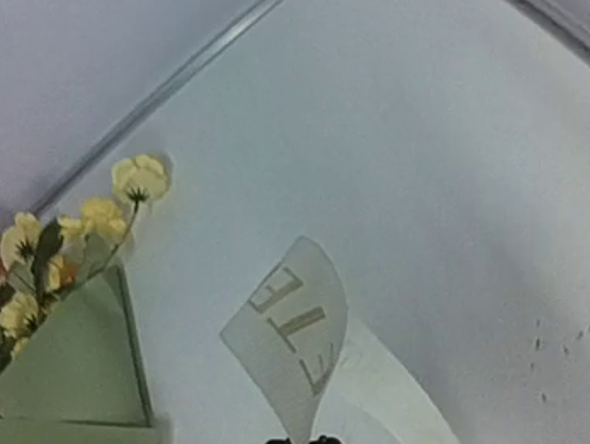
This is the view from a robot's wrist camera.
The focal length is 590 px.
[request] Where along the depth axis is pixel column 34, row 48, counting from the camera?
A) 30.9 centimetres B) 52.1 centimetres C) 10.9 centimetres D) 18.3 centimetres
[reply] B
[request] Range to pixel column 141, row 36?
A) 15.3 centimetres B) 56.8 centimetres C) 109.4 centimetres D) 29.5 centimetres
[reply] B
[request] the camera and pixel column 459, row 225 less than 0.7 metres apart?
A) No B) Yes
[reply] B
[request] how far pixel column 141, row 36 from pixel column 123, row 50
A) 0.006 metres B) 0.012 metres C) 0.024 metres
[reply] C
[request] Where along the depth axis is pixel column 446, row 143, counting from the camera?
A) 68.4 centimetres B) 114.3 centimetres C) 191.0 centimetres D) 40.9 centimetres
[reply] D
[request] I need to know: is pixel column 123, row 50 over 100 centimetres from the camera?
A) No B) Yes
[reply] A
